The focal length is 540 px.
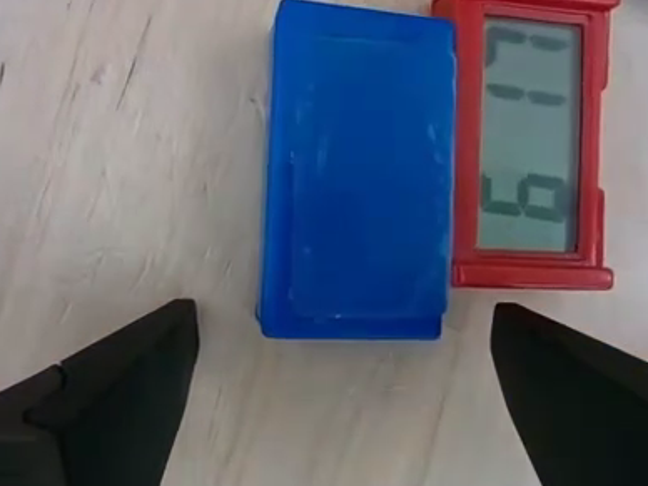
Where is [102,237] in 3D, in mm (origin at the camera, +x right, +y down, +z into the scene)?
(-43, -1, 102)

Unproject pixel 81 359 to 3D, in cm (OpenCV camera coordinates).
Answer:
(-3.5, 1.7, 7.5)

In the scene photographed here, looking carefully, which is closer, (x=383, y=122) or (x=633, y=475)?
(x=633, y=475)

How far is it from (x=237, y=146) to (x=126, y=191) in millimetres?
24

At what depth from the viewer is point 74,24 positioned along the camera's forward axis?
0.100 meters

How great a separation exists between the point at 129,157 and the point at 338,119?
0.136ft

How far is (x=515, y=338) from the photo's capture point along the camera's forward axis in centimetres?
9.8

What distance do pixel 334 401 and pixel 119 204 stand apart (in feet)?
0.194

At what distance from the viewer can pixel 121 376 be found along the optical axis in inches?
2.81

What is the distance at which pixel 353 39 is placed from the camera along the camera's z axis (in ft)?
0.312

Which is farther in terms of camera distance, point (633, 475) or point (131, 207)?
point (131, 207)

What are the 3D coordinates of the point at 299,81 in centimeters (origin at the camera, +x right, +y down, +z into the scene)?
(-0.4, -2.8, 9.3)

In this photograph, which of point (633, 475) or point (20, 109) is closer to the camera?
point (633, 475)

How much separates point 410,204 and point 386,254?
0.39 inches

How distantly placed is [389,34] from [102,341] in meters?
0.072

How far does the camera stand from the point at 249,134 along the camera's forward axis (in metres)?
0.108

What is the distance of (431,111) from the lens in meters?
0.099

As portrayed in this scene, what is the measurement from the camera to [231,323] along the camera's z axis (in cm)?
10.8

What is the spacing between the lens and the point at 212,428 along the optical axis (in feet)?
0.354

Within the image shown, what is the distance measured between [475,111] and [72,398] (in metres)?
0.084

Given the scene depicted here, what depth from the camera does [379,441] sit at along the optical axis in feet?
0.380
